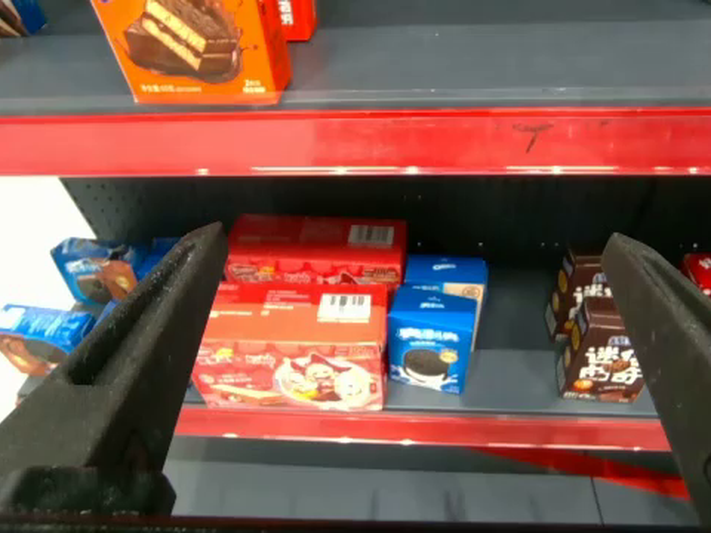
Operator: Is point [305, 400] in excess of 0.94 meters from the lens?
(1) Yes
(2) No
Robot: 2
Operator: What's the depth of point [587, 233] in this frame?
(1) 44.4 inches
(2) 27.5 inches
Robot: 2
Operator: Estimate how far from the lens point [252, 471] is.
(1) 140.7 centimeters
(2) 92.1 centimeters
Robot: 2
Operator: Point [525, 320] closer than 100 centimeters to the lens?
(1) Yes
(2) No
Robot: 1
